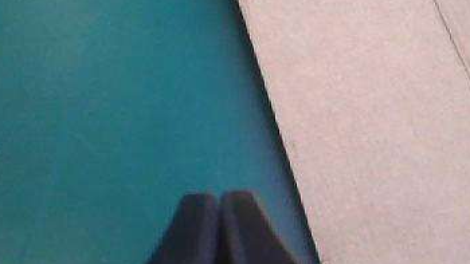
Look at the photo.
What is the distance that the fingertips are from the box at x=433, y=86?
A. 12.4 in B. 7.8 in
B
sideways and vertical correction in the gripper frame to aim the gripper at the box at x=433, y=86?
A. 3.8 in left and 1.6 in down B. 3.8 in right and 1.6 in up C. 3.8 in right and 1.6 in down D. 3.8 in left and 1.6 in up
C
